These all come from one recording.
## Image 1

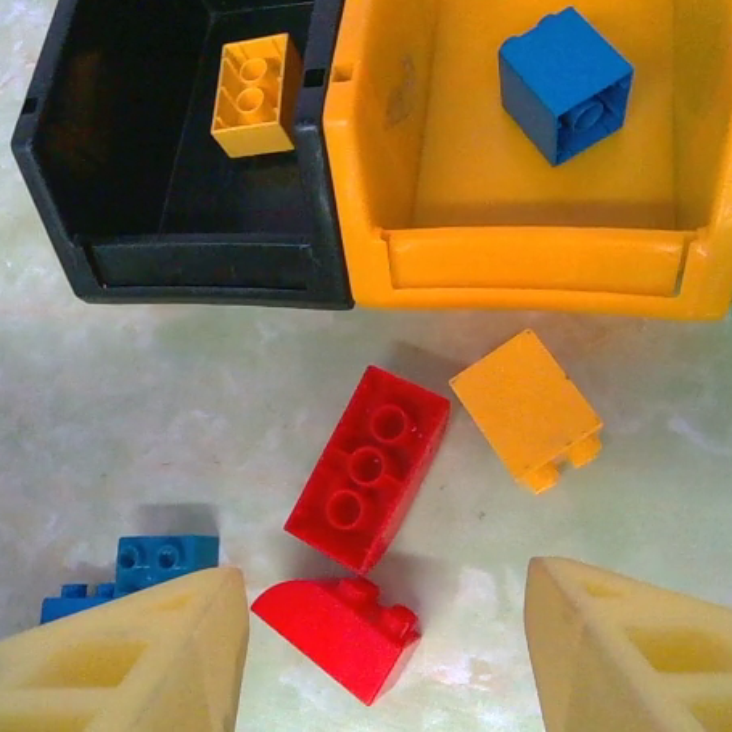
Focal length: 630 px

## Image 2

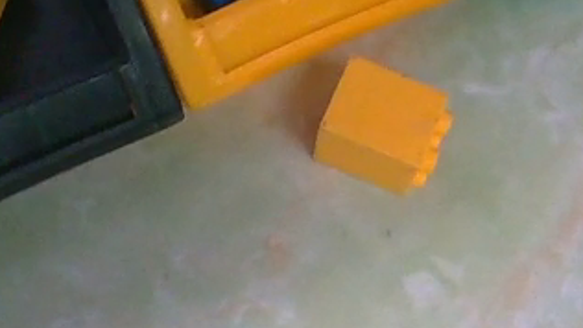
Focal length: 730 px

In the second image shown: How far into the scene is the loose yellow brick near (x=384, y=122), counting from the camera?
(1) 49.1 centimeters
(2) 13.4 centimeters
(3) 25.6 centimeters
3
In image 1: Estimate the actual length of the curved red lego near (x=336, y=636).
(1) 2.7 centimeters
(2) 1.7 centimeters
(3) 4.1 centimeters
3
